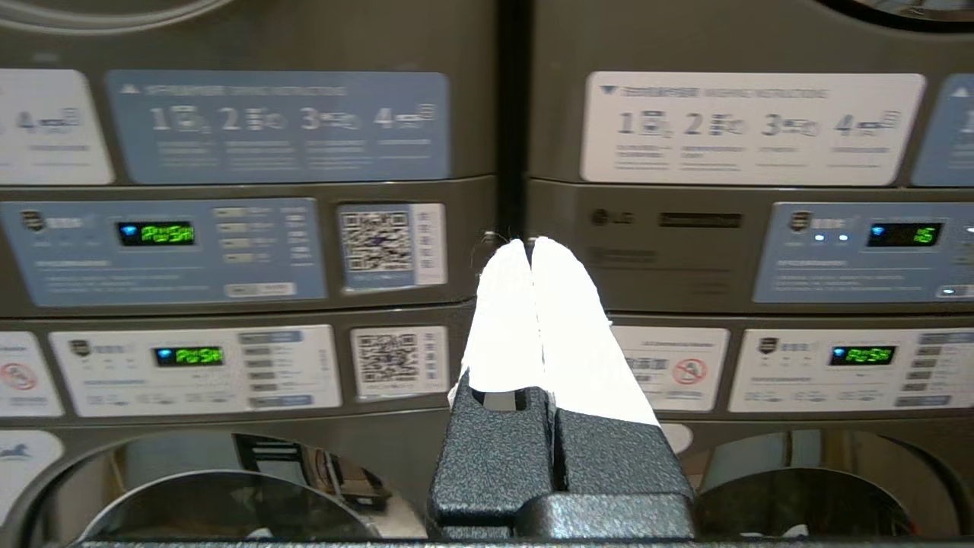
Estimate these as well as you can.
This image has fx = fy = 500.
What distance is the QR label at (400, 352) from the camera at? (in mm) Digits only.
542
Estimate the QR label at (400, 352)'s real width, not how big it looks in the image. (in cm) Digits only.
10
